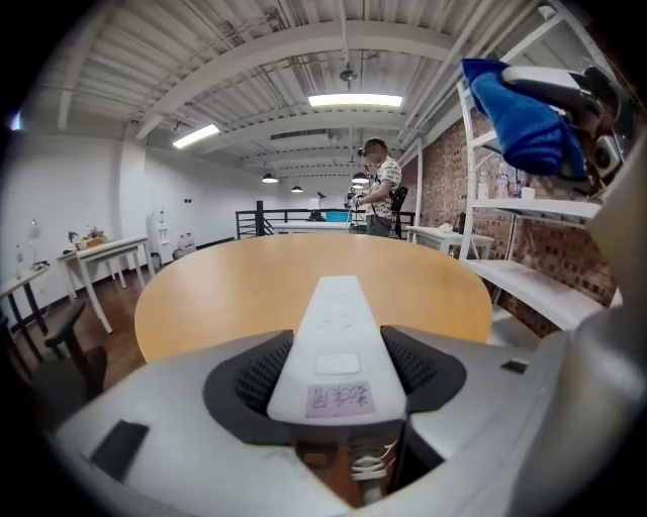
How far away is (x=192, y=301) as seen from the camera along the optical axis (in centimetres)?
21.2

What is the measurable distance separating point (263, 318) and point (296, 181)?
5013 millimetres

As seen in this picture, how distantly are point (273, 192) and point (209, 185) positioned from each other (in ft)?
6.493

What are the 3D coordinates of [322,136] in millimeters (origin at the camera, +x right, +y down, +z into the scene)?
(-179, -2529, 2773)

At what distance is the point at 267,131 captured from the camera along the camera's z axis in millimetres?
2432

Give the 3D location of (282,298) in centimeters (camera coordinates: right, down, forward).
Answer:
(-8.5, 7.6, 25.3)

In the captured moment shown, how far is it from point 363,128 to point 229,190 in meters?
3.720

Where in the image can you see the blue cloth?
(526, 121)

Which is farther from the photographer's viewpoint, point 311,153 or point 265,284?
point 311,153

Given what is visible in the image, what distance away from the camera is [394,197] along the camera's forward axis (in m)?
1.337

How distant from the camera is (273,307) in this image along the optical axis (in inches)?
8.92

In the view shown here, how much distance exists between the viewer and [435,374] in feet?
0.147

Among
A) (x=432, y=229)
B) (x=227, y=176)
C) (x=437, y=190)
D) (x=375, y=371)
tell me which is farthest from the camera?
(x=227, y=176)

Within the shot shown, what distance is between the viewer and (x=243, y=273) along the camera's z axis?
346 mm

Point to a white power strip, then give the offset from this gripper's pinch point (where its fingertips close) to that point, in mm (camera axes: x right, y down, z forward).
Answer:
[336, 342], offset (-5, -3, -30)

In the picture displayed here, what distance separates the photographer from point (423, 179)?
2.726m

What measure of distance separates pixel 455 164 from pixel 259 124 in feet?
11.804

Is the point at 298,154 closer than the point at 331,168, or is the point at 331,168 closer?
the point at 298,154

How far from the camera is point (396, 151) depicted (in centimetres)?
339.1
